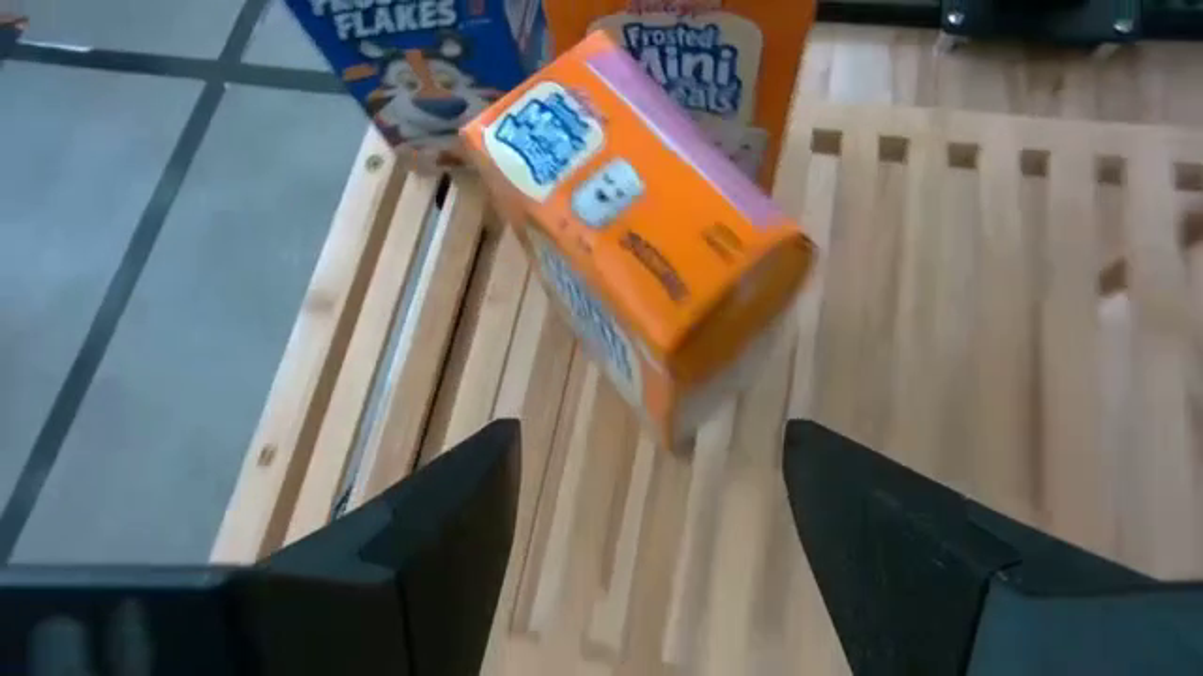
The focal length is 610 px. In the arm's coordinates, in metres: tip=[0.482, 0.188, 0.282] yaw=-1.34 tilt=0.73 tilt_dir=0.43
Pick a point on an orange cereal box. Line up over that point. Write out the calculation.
Orange cereal box: pixel (630, 233)
Going straight down, the gripper lands at: (693, 512)
Offset right in the image ≈ -0.004 m
Offset up in the image ≈ 0.040 m
Image right, in the arm's axes = (cos(yaw), sin(yaw)) = (cos(-1.34), sin(-1.34)) = (0.229, -0.973)
Image up, in the arm's axes = (-sin(yaw), cos(yaw)) = (0.973, 0.229)
Move = offset right × image right + offset up × image up = -0.004 × (0.229, -0.973) + 0.040 × (0.973, 0.229) = (0.038, 0.013) m
Goal = tip + move = (0.482, 0.188) + (0.038, 0.013) = (0.520, 0.201) m
Distance to move = √(0.038² + 0.013²) = 0.040 m
Lined up before the move (within 0.02 m)? 0.040 ≥ 0.02, so no
